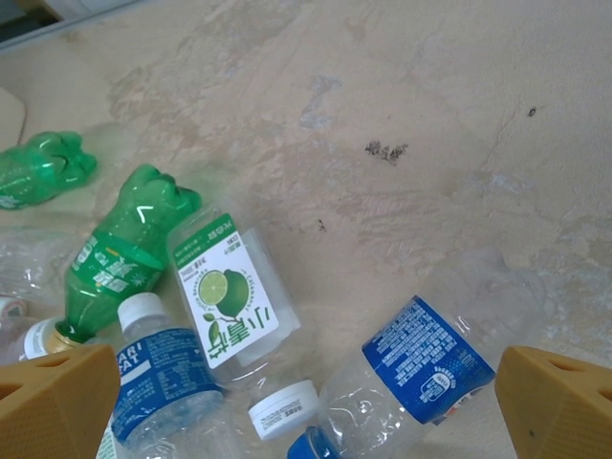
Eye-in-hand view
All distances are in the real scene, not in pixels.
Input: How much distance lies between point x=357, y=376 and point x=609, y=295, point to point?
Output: About 14.4 cm.
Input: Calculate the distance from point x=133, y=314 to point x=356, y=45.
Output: About 28.6 cm.
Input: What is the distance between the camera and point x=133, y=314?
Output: About 26.0 cm.
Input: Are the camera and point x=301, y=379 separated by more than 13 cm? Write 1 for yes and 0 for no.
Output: 1
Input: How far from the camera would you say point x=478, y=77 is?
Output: About 27.7 cm.
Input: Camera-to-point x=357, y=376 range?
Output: About 18.6 cm.
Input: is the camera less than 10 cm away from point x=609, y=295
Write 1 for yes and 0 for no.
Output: 0
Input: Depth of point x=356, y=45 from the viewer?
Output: About 33.4 cm.
